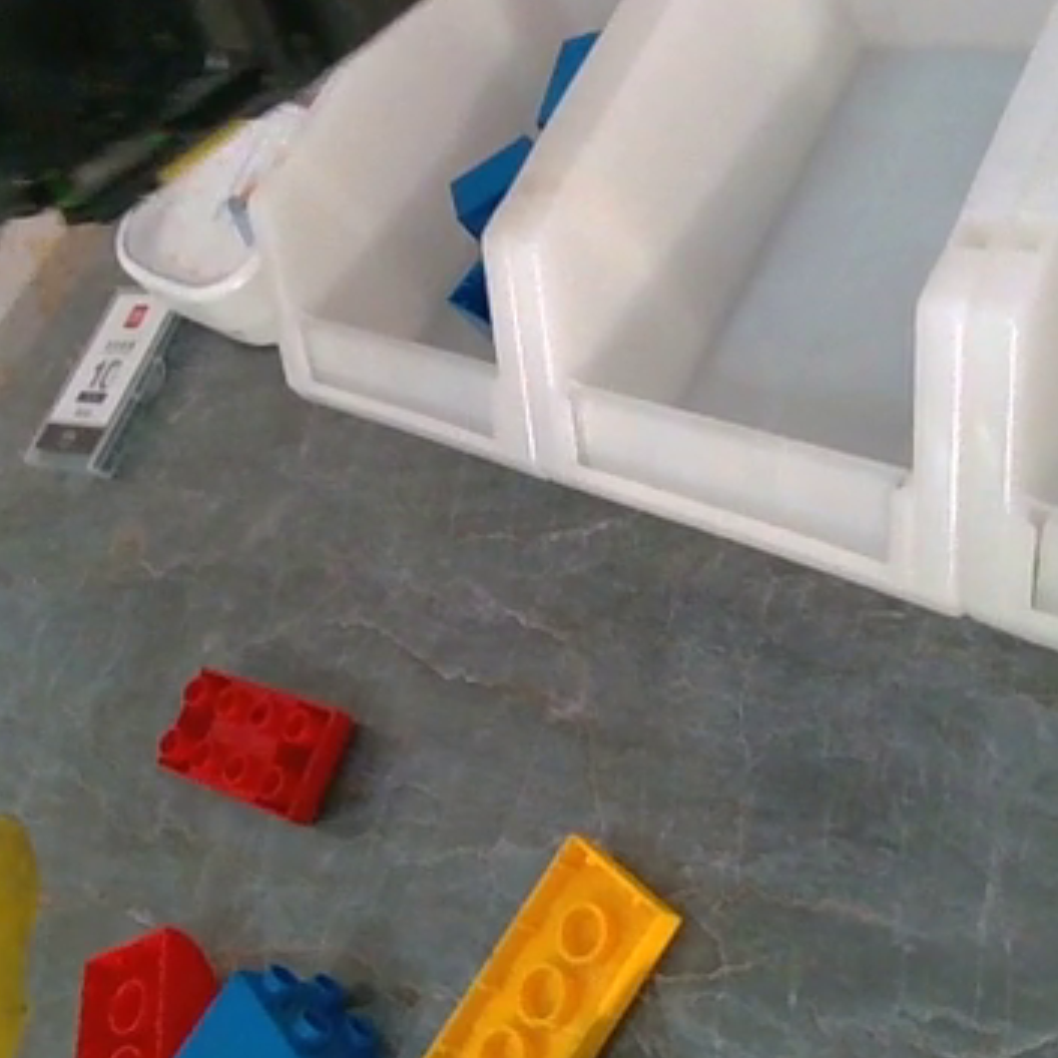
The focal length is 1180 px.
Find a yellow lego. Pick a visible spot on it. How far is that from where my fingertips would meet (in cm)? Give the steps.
Where the fingertips would meet: at (629, 874), depth ≈ 9.3 cm
Yellow lego: at (590, 936), depth ≈ 26.3 cm
Ahead = object depth − fingertip depth = 26.3 − 9.3 = 17.0 cm
Right of the fingertips ≈ -0.8 cm
Down from the fingertips ≈ 7.8 cm
Distance = √(ahead² + right² + down²) = √(17.0² + (-0.8)² + 7.8²) = 18.7 cm
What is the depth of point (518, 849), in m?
0.30
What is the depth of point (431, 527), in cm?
36.8
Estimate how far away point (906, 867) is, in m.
0.25
